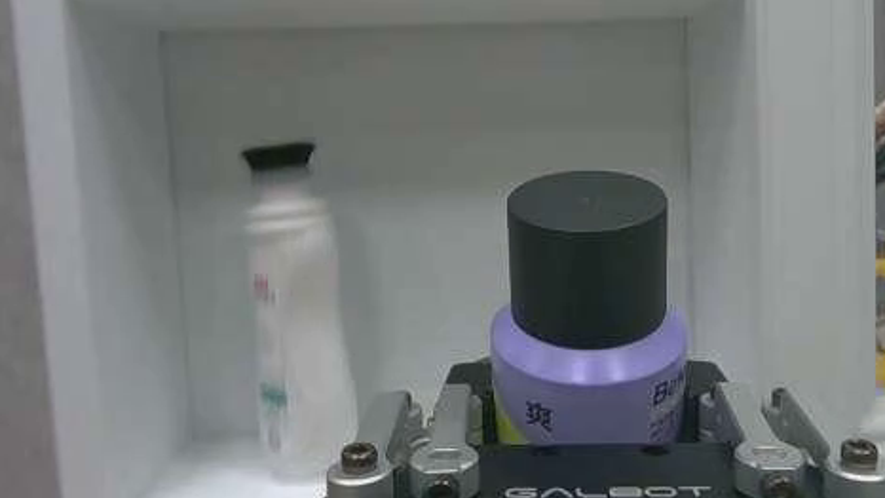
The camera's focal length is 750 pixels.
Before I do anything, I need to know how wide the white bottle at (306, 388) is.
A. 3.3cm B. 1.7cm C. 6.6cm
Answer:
A
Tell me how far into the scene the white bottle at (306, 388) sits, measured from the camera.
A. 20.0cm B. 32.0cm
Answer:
B
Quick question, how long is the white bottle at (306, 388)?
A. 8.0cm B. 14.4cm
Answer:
B
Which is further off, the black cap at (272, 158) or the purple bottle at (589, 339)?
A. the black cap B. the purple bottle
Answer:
A
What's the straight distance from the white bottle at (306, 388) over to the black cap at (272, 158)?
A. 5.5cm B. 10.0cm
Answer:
B
